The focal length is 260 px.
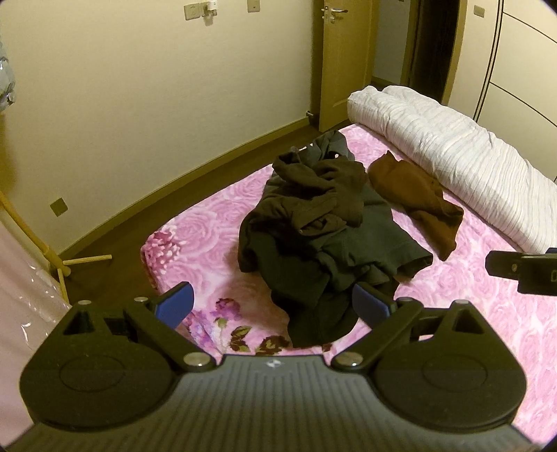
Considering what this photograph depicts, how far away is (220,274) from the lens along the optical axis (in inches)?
22.48

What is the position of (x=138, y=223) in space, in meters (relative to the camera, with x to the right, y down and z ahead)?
(-0.831, 0.002, 1.441)

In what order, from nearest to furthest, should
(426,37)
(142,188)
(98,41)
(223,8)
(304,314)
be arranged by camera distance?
(304,314), (98,41), (223,8), (142,188), (426,37)

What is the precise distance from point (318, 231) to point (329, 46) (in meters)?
1.69

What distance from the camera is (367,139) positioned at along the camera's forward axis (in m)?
0.96

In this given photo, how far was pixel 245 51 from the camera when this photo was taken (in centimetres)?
134.1

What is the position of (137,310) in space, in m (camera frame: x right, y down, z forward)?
(-0.051, 0.033, 0.084)

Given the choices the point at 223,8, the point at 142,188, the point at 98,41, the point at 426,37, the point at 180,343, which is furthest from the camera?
the point at 426,37

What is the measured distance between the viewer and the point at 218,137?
163.2 cm

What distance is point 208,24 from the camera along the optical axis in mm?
1074

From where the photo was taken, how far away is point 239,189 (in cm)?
75.6

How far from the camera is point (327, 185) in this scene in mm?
497

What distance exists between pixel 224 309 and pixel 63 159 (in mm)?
1170

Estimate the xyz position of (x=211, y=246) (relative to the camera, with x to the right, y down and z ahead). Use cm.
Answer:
(-15.1, 5.7, 62.3)

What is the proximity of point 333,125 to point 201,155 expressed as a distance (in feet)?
3.88

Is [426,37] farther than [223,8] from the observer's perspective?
Yes

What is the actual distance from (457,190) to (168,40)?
1456 millimetres

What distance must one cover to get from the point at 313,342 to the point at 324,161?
396 millimetres

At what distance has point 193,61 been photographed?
1180 millimetres

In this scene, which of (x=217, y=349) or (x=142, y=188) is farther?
(x=142, y=188)

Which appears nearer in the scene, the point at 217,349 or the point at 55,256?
the point at 217,349

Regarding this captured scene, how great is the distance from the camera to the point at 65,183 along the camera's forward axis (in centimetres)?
103.5

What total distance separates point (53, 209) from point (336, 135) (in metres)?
1.43
